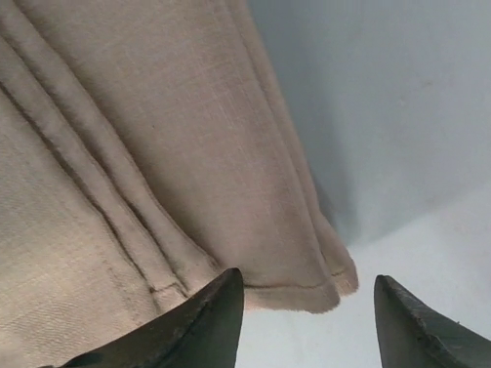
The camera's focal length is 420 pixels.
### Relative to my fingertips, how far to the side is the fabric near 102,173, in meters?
0.068 m to the left

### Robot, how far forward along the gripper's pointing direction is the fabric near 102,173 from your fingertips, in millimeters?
~24 mm

